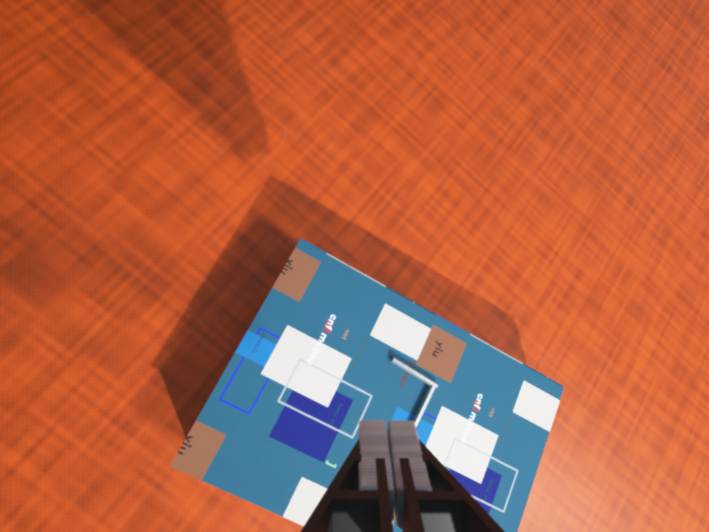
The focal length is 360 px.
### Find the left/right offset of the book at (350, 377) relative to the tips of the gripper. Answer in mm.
That's 14 millimeters to the left.

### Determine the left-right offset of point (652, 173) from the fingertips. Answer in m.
Something like 0.226 meters to the right.

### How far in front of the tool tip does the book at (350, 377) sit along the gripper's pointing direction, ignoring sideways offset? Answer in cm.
Approx. 5.9 centimeters.

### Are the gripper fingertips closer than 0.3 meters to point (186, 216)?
Yes.

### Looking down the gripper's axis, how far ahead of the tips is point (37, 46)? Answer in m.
Around 0.105 meters forward.

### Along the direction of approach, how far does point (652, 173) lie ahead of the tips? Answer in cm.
About 19.1 centimeters.

